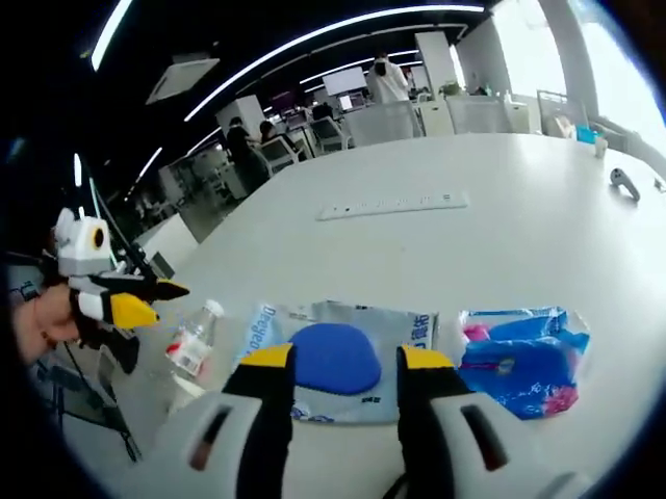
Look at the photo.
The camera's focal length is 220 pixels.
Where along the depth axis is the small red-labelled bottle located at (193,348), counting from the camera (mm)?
217 millimetres

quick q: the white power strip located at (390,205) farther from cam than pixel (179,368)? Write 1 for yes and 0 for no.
1

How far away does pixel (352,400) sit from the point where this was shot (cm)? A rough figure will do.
16 centimetres

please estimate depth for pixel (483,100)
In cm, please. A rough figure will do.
92 centimetres

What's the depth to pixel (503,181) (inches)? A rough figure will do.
14 inches

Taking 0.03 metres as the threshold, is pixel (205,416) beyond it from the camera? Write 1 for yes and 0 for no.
1

